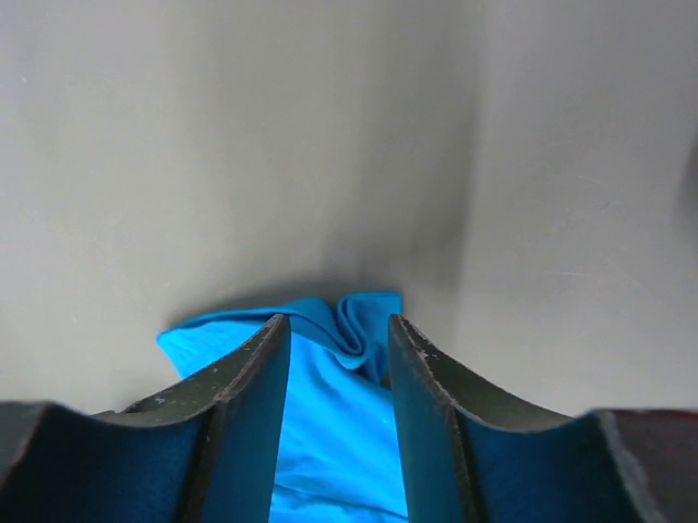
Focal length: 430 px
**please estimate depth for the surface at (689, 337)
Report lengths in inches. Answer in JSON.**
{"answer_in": 5.8}

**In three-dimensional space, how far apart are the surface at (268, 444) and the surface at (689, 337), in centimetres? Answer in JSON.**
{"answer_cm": 14.5}

